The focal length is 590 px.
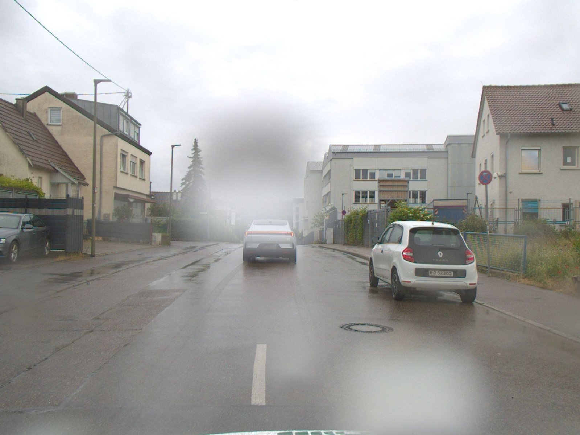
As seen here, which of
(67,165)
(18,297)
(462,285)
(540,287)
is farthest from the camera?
(67,165)

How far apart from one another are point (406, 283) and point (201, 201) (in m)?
56.0

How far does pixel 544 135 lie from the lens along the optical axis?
3656 centimetres

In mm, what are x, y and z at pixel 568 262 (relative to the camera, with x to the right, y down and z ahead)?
(7693, 1189, 16110)

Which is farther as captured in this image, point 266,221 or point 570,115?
point 570,115

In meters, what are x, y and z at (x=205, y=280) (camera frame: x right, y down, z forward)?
(-2.03, 1.44, 14.16)

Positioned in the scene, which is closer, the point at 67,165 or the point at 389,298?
the point at 389,298

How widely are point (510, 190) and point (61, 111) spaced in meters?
29.2

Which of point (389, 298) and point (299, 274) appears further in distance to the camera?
point (299, 274)

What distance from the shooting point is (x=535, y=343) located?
7.81 meters

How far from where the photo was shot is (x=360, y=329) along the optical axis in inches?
319

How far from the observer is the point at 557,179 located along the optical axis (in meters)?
36.4

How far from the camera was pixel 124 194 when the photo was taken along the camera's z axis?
4042cm

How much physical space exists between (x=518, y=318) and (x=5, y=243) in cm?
1329

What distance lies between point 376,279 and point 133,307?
639 centimetres

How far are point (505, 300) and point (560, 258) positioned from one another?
518cm

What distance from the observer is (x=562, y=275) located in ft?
50.8

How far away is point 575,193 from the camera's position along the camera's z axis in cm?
3617

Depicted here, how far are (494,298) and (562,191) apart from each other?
90.3 ft

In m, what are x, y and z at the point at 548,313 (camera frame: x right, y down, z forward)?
(4.47, 1.57, 10.10)

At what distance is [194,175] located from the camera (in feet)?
221

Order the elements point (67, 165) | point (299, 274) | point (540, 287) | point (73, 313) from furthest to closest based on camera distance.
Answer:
point (67, 165) > point (299, 274) > point (540, 287) > point (73, 313)

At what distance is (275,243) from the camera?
20.3 m
